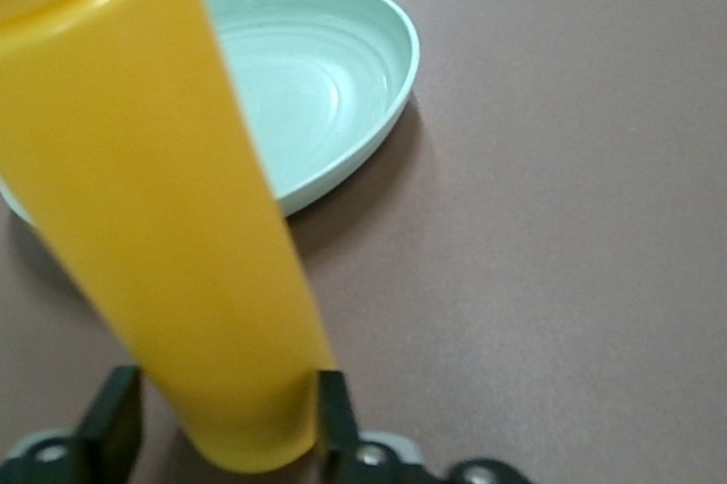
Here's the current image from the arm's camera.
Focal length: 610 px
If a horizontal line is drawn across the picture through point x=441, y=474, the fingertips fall above it.
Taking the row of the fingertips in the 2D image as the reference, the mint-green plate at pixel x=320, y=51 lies above it.
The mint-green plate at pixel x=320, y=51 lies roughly 19.7 cm from the fingertips.
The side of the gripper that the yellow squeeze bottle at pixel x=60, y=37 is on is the left.
